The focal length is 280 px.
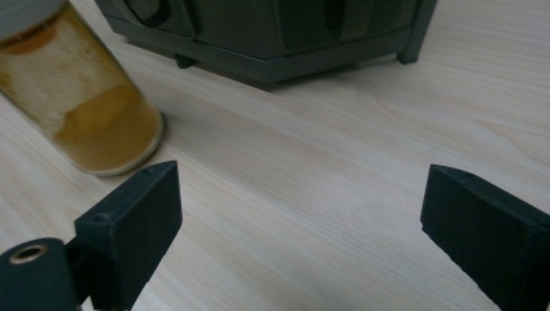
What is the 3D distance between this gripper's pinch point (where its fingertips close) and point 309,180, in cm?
7.8

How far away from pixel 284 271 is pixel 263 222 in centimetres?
3.2

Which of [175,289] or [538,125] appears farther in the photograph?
[538,125]

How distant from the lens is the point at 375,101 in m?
0.224

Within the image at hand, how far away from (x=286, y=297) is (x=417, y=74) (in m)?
0.204

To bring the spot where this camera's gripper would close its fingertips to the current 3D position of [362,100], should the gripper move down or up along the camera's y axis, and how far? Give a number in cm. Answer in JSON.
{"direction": "up", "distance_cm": 5.1}

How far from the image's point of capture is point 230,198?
186mm

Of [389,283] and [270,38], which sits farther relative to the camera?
[270,38]

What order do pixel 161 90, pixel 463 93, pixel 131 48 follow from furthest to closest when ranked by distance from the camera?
1. pixel 131 48
2. pixel 161 90
3. pixel 463 93

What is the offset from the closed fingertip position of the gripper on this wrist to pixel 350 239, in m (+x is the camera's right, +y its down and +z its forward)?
(0.035, 0.041, 0.049)

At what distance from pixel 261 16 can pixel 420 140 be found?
0.136m

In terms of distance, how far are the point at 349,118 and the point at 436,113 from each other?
0.064 m

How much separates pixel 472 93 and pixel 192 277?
238 millimetres

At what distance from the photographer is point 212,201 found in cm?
18.7

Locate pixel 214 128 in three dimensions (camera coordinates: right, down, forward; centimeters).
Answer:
(-4.8, -2.1, 22.6)

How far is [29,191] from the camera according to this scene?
199 mm

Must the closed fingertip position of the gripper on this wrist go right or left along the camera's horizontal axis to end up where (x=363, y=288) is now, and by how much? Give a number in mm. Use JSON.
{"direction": "right", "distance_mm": 37}

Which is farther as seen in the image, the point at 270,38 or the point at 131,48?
the point at 131,48

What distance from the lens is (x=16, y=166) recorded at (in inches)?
8.44

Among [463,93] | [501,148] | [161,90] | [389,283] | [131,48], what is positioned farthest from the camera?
[131,48]

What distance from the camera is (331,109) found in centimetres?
22.5

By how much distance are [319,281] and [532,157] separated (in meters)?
0.158

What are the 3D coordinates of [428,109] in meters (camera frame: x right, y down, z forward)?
(0.117, -0.035, 0.213)

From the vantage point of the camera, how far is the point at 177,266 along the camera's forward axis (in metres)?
0.162

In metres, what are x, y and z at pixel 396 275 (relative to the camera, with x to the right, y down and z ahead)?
(0.064, 0.063, 0.147)

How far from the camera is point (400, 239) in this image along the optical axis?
0.518 feet

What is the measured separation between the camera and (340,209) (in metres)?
0.173
